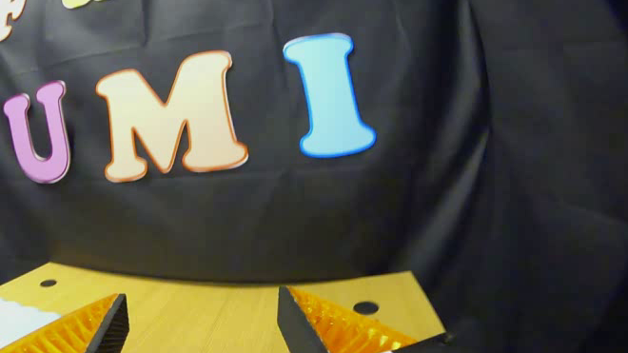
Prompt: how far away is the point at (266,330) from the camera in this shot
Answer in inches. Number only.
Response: 20.9

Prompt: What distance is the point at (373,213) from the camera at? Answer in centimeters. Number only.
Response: 70.7

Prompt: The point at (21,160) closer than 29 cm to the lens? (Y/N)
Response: N

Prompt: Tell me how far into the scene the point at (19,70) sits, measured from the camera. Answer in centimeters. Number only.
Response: 51.3

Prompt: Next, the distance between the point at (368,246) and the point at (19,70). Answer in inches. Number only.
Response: 44.0

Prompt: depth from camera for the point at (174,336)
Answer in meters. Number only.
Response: 0.473

